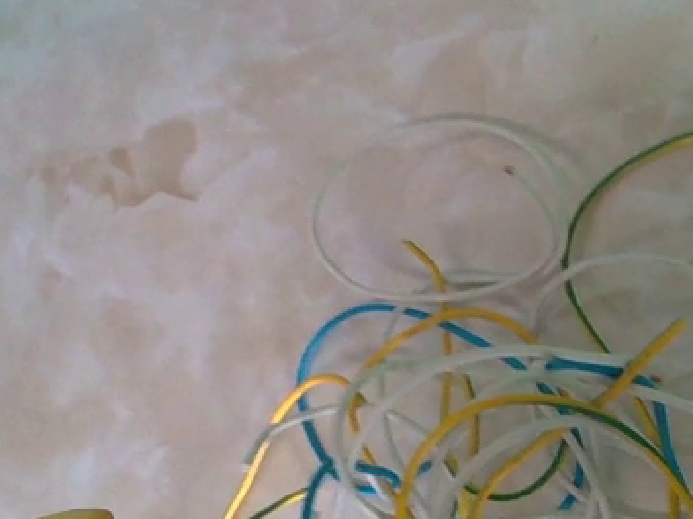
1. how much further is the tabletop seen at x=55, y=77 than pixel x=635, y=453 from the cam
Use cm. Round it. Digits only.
14
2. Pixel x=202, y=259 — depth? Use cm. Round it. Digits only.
23
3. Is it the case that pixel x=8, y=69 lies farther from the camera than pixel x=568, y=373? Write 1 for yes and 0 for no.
1
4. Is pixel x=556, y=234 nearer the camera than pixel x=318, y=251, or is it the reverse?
pixel x=556, y=234
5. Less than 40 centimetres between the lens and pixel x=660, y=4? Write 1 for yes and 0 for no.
1
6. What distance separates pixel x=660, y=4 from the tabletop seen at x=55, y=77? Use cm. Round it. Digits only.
21
